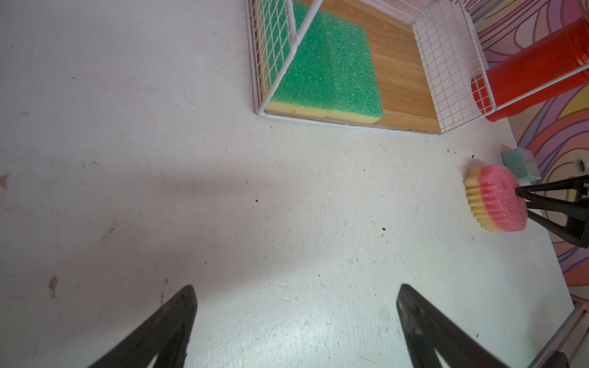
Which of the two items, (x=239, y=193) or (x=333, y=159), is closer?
(x=239, y=193)

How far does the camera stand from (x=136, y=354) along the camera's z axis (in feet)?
0.20

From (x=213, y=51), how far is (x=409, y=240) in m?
0.29

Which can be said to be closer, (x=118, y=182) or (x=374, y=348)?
(x=118, y=182)

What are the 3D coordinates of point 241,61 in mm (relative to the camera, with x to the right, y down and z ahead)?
(-54, -112, 207)

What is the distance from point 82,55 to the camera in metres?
0.15

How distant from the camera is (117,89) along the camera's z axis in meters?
0.15

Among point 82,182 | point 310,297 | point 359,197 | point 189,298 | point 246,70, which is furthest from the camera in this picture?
point 359,197

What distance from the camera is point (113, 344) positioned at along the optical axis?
0.402ft

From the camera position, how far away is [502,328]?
11.68 inches

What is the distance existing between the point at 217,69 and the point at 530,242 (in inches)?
23.99

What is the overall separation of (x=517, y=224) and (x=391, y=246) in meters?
0.25

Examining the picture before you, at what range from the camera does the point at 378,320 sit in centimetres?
20.8

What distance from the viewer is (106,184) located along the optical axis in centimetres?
13.8

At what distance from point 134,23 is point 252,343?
0.846ft

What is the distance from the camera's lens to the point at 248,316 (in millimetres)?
158

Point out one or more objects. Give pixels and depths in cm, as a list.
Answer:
- small mint-green clock (519,166): 40.8 cm

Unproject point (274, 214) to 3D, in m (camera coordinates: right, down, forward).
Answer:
(-0.019, 0.029, 0.185)
